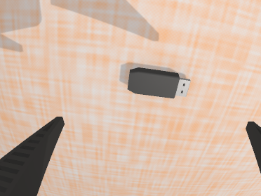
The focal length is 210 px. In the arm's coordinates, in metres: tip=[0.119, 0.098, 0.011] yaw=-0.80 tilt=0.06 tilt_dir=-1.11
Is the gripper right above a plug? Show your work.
Plug: pixel (157, 83)
Spot straight below the gripper: (152, 80)
Offset right in the image ≈ 0.003 m
Offset up in the image ≈ -0.003 m
Image right, in the arm's axes = (cos(yaw), sin(yaw)) = (cos(-0.80), sin(-0.80)) = (0.697, -0.717)
Image up, in the arm's axes = (-sin(yaw), cos(yaw)) = (0.717, 0.697)
Move = offset right × image right + offset up × image up = 0.003 × (0.697, -0.717) + (-0.003) × (0.717, 0.697) = (0.000, -0.004) m
Goal = tip + move = (0.119, 0.098) + (0.000, -0.004) = (0.119, 0.094) m
Length of the move = √(0.000² + (-0.004)²) = 0.004 m
Lined up (within 0.02 m)? 0.004 < 0.02, so yes
